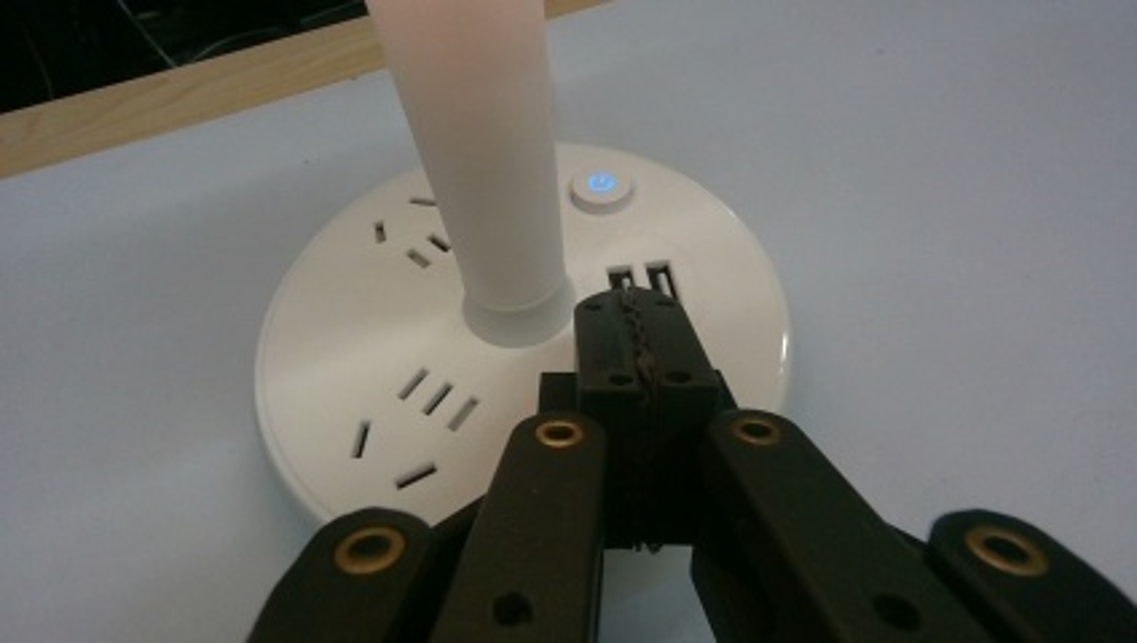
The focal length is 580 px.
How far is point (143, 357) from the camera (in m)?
0.16
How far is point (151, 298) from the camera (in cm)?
17.6
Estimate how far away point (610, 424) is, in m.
0.07
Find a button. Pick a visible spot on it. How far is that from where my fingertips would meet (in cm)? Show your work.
Where the fingertips would meet: pixel (618, 360), depth ≈ 11.4 cm
Button: pixel (602, 186), depth ≈ 14.5 cm
Forward = object depth − fingertip depth = 14.5 − 11.4 = 3.1 cm
Right of the fingertips ≈ -0.1 cm
Down from the fingertips ≈ -4.1 cm
Straight-line distance = √(forward² + right² + down²) = √(3.1² + (-0.1)² + (-4.1)²) = 5.1 cm
